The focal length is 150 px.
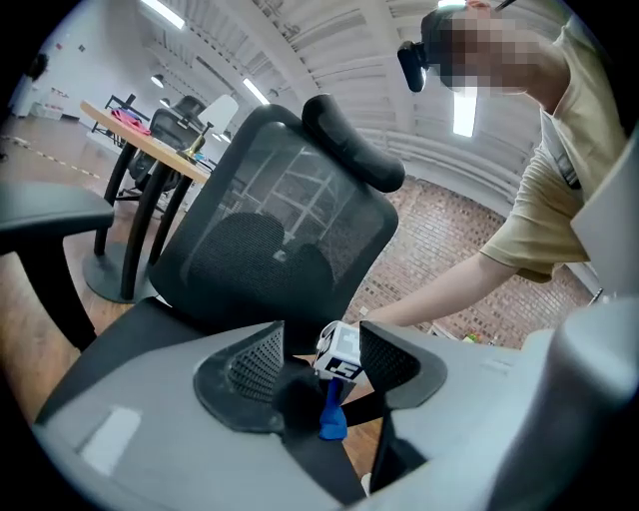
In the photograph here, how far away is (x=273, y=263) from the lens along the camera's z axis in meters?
0.309

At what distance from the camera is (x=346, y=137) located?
1.151 ft

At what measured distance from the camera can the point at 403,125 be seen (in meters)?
1.454

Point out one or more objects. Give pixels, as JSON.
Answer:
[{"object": "cloth", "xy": [332, 413]}]

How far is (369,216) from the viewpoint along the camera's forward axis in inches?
16.30

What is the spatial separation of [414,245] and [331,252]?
5.512 feet

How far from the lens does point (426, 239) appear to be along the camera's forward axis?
158.9 centimetres

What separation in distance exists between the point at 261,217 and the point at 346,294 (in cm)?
29.2

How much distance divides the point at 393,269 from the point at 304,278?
1.625m

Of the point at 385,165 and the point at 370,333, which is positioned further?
the point at 385,165

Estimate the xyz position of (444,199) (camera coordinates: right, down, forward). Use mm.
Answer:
(1597, -676, 1573)

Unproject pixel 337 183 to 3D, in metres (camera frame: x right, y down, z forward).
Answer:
(0.043, -0.177, 0.370)

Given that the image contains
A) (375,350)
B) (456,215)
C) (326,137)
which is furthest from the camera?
(456,215)

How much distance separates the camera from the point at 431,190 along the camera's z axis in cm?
168.3

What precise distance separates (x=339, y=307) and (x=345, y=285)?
0.064m

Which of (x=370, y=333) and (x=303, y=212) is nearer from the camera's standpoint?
(x=370, y=333)

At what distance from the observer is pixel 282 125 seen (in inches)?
11.50

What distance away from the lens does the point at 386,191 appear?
42.1 cm
